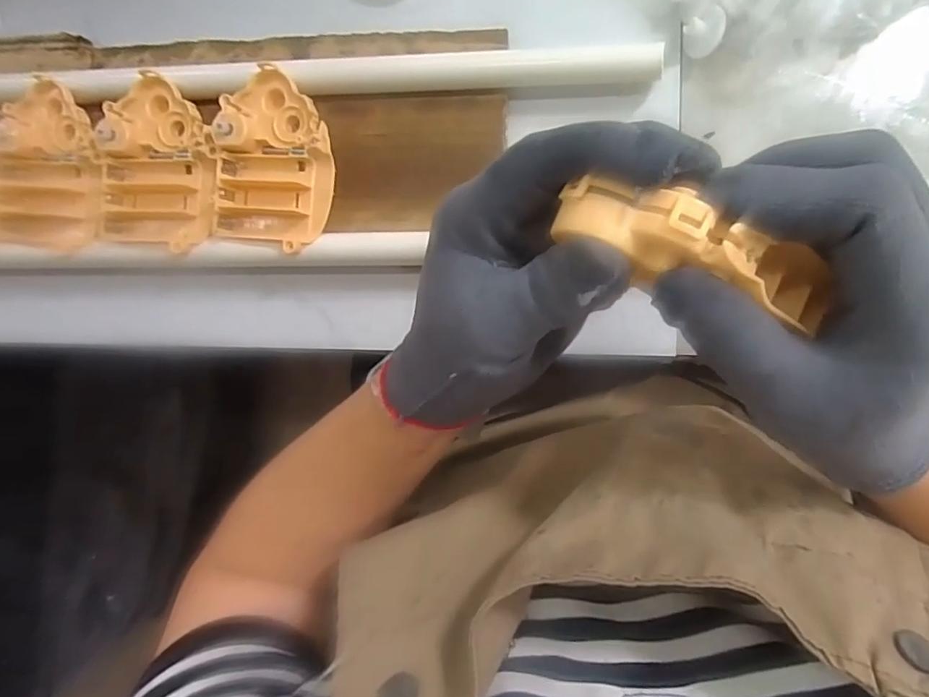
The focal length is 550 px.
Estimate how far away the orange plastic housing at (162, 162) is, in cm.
32.9
